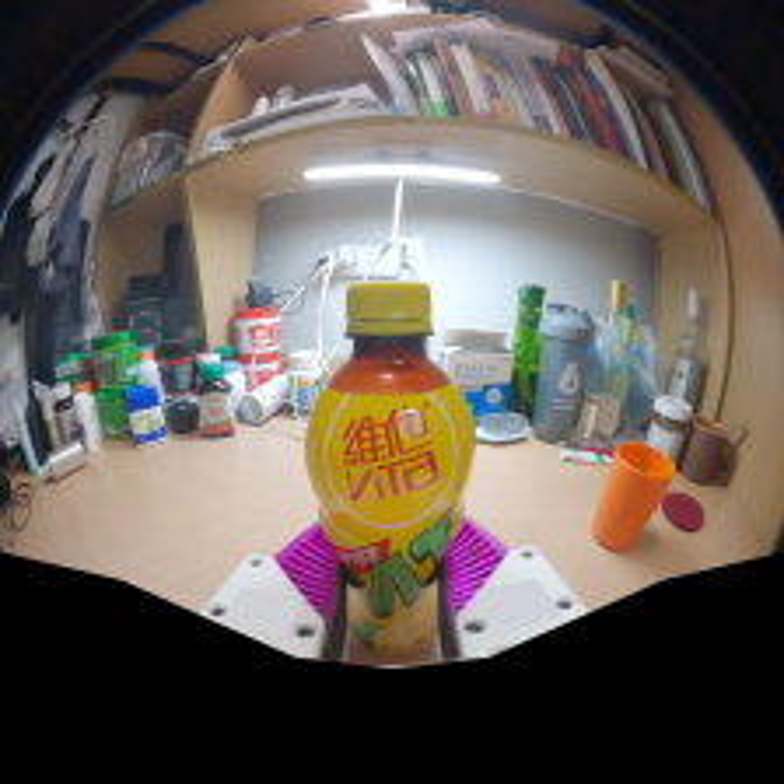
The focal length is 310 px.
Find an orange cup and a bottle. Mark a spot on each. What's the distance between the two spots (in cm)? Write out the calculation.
Orange cup: pixel (638, 488), depth ≈ 18.9 cm
Bottle: pixel (390, 435), depth ≈ 7.7 cm
Gap in the image plane ≈ 22.6 cm
Depth gap = 18.9 − 7.7 = 11.2 cm
Total distance = √(gap in the image plane² + depth gap²) = √(22.6² + 11.2²) = 25.2 cm
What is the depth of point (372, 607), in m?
0.10
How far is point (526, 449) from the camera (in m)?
0.44
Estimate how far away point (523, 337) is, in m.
0.51
